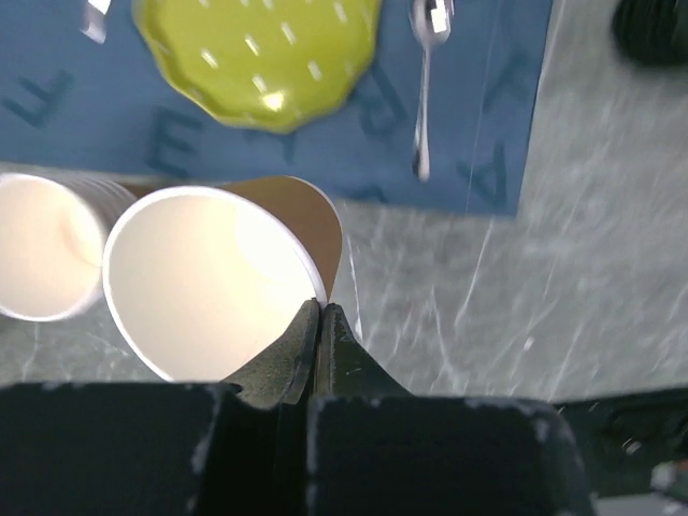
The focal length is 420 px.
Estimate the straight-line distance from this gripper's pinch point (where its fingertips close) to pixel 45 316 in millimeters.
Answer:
203

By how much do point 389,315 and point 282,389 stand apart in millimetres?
359

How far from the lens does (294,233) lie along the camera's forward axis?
0.133 metres

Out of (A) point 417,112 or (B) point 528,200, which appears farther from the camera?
(B) point 528,200

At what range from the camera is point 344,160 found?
15.21 inches

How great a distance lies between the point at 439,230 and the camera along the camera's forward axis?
0.408 meters

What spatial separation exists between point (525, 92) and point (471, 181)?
90 mm

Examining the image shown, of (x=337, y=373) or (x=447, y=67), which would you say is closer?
(x=337, y=373)

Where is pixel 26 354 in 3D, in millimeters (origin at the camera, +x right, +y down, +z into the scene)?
(-325, 96, 428)

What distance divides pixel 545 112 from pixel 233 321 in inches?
13.71

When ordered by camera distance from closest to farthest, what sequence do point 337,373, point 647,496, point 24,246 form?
point 337,373 < point 24,246 < point 647,496

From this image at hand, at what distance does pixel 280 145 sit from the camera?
38.2 cm

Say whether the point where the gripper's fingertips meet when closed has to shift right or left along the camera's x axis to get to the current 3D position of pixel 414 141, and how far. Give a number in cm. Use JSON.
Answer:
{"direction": "right", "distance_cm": 7.2}

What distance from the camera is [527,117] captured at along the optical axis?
1.258 feet

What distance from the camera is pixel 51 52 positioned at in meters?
0.357

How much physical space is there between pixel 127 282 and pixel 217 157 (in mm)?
250

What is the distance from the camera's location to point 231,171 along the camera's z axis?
0.387 meters

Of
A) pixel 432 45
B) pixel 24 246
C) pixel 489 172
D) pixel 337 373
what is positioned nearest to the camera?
pixel 337 373

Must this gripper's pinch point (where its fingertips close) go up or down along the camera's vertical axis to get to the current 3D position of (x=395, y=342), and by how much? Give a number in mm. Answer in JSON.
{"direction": "down", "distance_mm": 66}

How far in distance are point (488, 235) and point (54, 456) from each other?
1.364ft

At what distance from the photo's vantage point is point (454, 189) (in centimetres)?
39.7

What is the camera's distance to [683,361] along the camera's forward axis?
1.469 feet

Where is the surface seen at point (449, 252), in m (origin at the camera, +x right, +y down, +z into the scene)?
(0.105, -0.008, 0.413)

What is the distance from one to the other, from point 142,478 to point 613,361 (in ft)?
1.717

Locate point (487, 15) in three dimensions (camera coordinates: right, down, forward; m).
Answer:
(0.125, -0.211, 0.359)

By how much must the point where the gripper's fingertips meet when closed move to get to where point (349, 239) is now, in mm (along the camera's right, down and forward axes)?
(13, -38, 259)

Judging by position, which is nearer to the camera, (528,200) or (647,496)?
(528,200)
